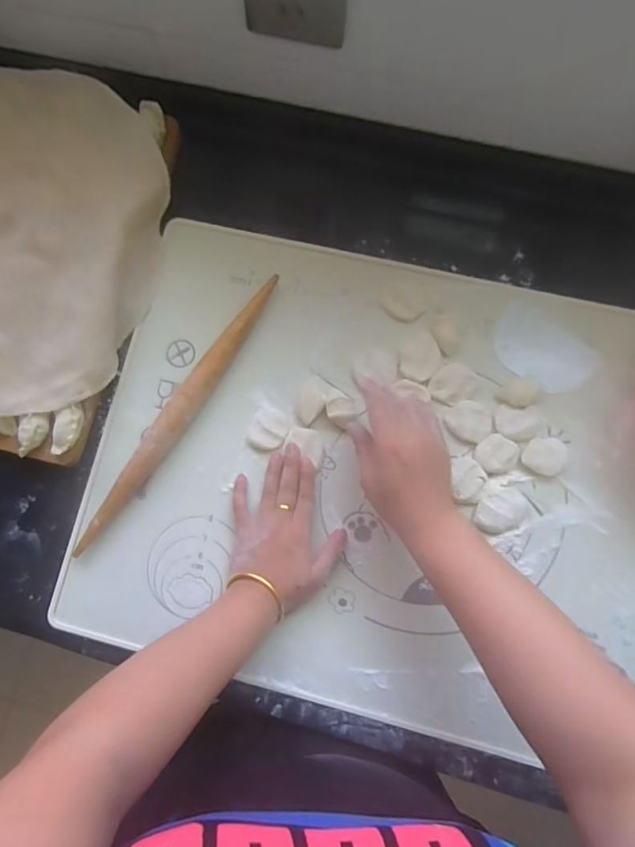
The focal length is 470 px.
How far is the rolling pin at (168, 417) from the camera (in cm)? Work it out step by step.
Endpoints: (276, 275), (75, 557)
Real span ≈ 34.1 cm
Span in pixels = sqrt((276 - 75)^2 + (557 - 275)^2) = 346 px
Distance = focal length * real span / span in pixels = 470 * 34.1 / 346 = 46.3 cm
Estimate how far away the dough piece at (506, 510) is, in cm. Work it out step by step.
Endpoints: (473, 511), (532, 511)
Real span ≈ 5.5 cm
Span in pixels = 532 - 473 = 59 px
Distance = focal length * real span / span in pixels = 470 * 5.5 / 59 = 43.8 cm
